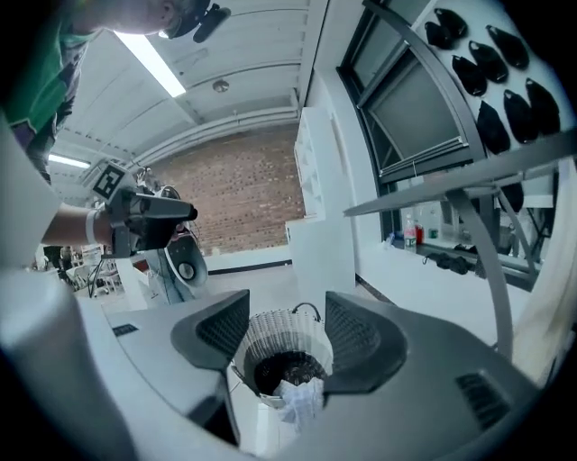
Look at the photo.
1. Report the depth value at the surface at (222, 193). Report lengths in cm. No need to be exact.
Estimated at 232 centimetres.
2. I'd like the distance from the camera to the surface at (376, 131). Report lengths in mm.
1079 millimetres.
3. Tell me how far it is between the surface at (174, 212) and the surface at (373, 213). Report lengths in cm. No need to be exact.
147 centimetres
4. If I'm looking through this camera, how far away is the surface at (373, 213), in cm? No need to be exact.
121 centimetres.
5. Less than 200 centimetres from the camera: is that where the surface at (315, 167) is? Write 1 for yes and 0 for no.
1
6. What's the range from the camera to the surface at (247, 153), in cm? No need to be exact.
227 centimetres, roughly.
